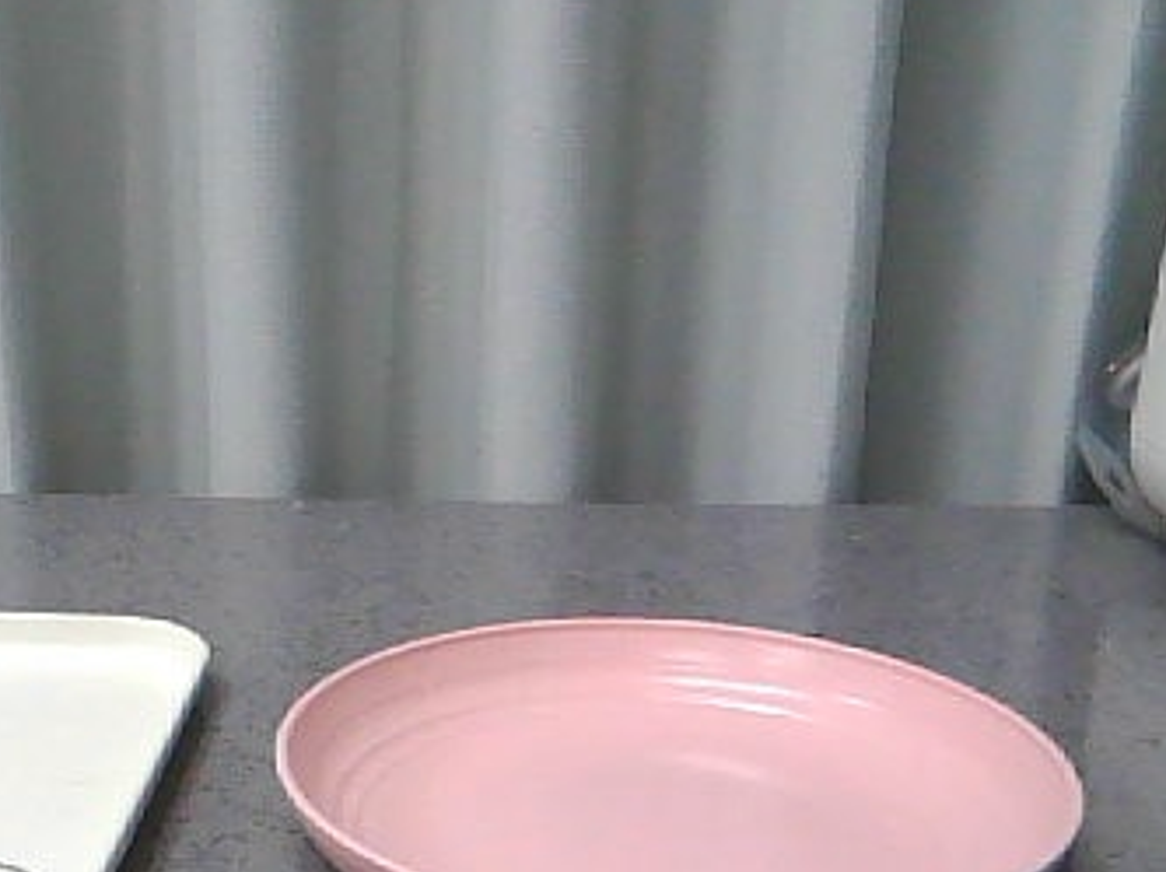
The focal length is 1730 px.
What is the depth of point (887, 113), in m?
0.726
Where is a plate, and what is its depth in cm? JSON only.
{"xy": [618, 800], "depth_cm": 45.3}
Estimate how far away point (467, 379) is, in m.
0.767
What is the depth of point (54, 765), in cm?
47.2
